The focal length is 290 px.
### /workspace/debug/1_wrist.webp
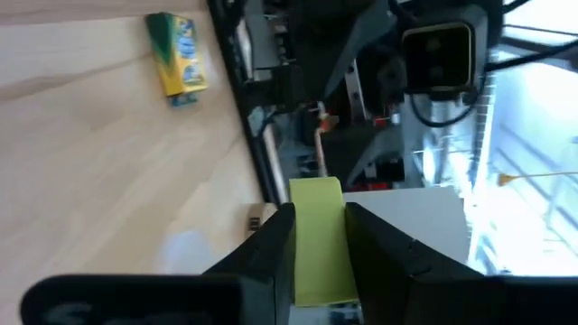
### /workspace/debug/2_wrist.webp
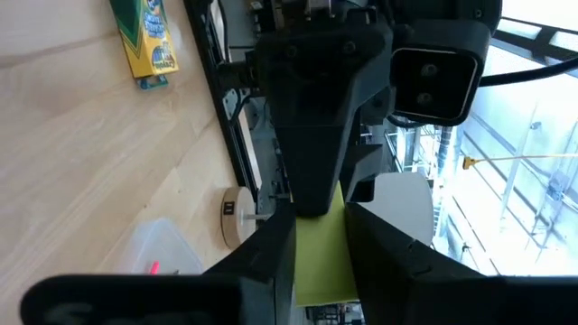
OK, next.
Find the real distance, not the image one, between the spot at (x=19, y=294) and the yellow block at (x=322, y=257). 0.256 metres
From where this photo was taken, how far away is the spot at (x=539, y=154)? 3.253 metres
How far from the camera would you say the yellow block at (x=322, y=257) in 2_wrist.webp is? 0.095 metres
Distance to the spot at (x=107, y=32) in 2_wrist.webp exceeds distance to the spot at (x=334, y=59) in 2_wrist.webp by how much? 0.198 metres
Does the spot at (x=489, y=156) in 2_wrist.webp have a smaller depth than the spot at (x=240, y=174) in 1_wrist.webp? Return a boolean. false
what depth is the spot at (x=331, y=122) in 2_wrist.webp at 0.108 metres
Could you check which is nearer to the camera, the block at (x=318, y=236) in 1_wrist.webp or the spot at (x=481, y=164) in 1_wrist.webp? the block at (x=318, y=236) in 1_wrist.webp
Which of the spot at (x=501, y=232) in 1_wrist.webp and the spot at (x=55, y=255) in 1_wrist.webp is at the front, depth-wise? the spot at (x=55, y=255) in 1_wrist.webp
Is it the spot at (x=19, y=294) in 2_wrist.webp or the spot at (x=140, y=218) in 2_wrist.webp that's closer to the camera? the spot at (x=19, y=294) in 2_wrist.webp
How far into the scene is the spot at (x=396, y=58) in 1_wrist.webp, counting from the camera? 0.204 metres
